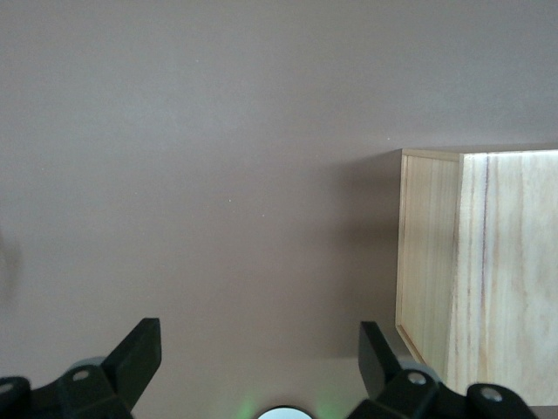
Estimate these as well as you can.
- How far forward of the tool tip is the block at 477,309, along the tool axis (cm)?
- Roughly 25.5 cm ahead of the tips.
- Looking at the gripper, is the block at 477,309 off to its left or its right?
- For the block at 477,309, it's right.
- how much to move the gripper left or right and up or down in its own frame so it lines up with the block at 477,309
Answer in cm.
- Shift 25.8 cm right and 8.2 cm down.
